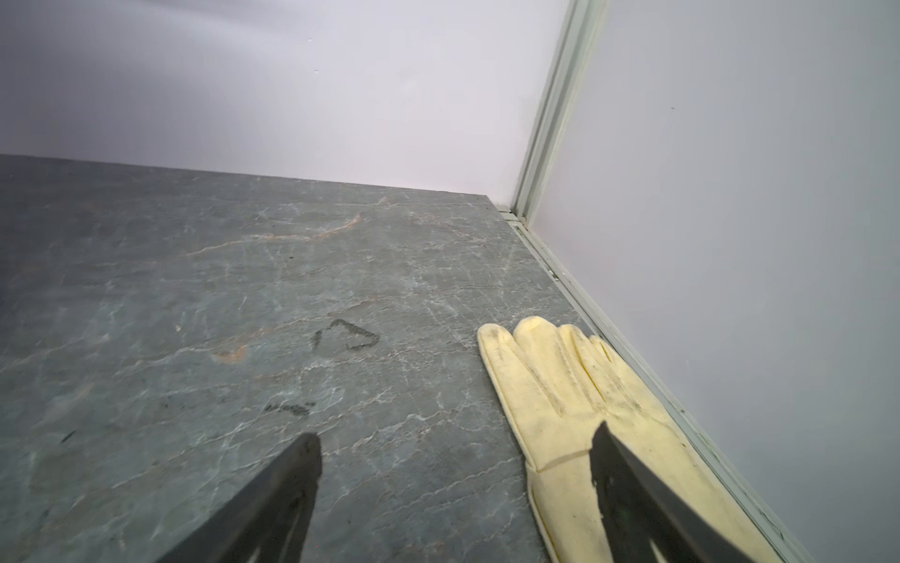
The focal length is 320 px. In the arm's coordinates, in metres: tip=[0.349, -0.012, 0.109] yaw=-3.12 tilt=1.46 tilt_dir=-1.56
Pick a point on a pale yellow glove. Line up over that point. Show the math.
Pale yellow glove: at (567, 385)
Where the gripper would land: below the picture
Error right in the picture ≈ 0.103 m
Error up in the picture ≈ 0.104 m
Picture right, in the arm's axes = (cos(yaw), sin(yaw)) = (cos(-3.12), sin(-3.12)) = (-1.000, -0.022)
Picture up, in the arm's axes = (-sin(yaw), cos(yaw)) = (0.022, -1.000)
Move = error right · picture right + error up · picture up = 0.103 · (-1.000, -0.022) + 0.104 · (0.022, -1.000) = (-0.101, -0.106) m
New position = tip + move = (0.349, -0.012) + (-0.101, -0.106) = (0.248, -0.118) m
Distance to move = √((-0.101)² + (-0.106)²) = 0.146 m
Lined up before the move (within 0.02 m)? 0.146 ≥ 0.02, so no
